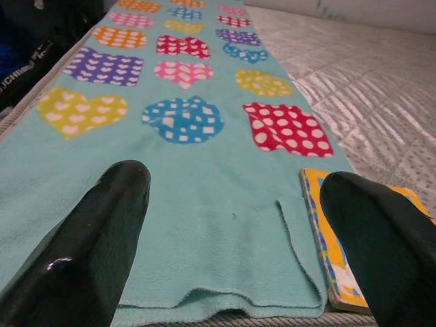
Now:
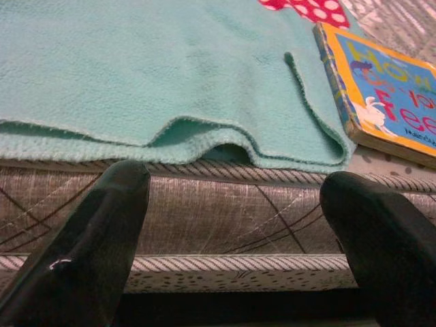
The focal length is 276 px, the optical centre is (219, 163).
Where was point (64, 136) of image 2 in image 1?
[119, 307]
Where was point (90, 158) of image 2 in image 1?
[137, 325]
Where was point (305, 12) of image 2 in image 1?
[295, 146]
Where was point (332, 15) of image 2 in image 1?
[318, 143]
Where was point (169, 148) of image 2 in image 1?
[189, 307]
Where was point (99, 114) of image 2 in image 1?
[142, 284]
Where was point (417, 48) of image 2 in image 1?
[396, 162]
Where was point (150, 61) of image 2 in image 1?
[175, 227]
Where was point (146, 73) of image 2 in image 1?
[172, 239]
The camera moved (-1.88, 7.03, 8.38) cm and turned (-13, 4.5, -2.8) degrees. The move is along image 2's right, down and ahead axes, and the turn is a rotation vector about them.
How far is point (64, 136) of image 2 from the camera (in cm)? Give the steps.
In image 1: (119, 307)
Lens distortion: small
With the camera's turn undone = (119, 307) rotated by (13, -4.5, 2.8) degrees = (98, 233)
Parallax in y = 233 - 136 = 97 px
Pixels from centre = 233 - 163 = 70 px
Depth = (focal length × move down - pixels from centre × move ahead) / parallax = (276 × 7.03 - 70 × 8.38) / 97 = (1940.28 - 586.6) / 97 = 1353.68 / 97 = 14.0 cm
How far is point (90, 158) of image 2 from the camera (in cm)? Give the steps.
In image 1: (137, 325)
Lens distortion: small
With the camera's turn undone = (137, 325) rotated by (13, -4.5, 2.8) degrees = (116, 248)
Parallax in y = 248 - 158 = 90 px
Pixels from centre = 248 - 163 = 85 px
Depth = (focal length × move down - pixels from centre × move ahead) / parallax = (276 × 7.03 - 85 × 8.38) / 90 = (1940.28 - 712.3) / 90 = 1227.98 / 90 = 13.6 cm
